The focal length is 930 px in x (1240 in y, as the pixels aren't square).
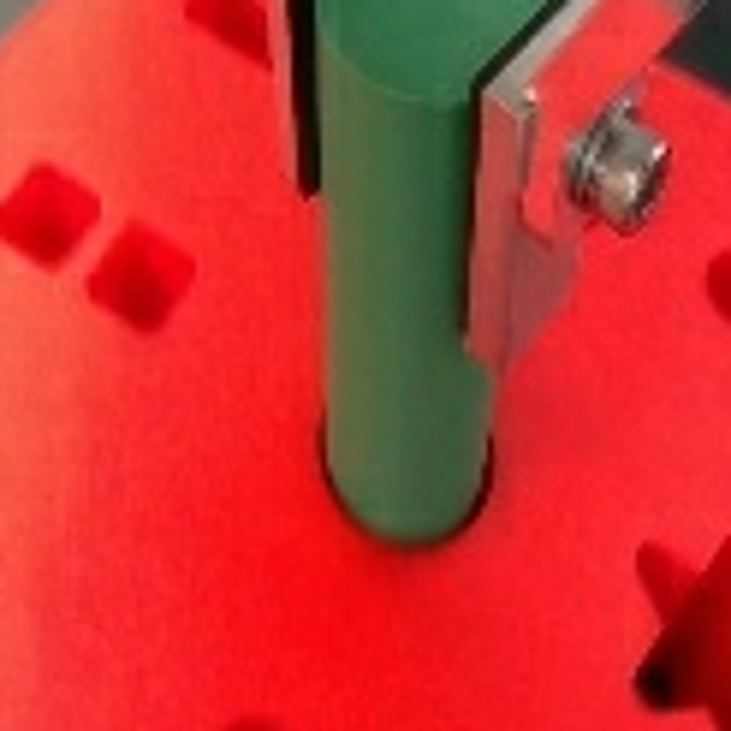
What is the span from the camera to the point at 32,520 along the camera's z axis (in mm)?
169

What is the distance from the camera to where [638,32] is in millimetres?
106

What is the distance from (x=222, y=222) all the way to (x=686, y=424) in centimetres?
10.5

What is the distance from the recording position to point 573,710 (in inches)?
6.44

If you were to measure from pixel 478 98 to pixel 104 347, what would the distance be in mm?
99

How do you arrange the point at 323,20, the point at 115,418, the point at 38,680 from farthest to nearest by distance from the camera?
the point at 115,418 > the point at 38,680 > the point at 323,20

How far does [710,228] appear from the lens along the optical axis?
22.2cm

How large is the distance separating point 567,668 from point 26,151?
14.3 cm

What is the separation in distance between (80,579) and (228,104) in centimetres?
9.6

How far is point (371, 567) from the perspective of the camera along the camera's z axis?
172 mm

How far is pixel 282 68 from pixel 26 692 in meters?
0.088

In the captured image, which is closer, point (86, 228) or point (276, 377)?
point (276, 377)

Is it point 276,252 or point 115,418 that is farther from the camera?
point 276,252

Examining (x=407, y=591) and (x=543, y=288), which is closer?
(x=543, y=288)

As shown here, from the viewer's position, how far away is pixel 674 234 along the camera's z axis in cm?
21.9

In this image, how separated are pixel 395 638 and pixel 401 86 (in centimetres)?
7.9

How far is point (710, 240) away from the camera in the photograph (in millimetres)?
220

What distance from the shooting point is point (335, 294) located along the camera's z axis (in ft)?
0.486

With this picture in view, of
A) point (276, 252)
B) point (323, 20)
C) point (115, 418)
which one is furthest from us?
point (276, 252)

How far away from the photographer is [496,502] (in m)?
0.181

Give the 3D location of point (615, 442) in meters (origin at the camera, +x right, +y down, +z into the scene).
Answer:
(0.051, 0.012, 0.191)

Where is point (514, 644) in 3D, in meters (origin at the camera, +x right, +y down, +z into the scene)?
(0.027, 0.038, 0.168)

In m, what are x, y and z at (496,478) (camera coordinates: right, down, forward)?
(0.026, 0.017, 0.184)
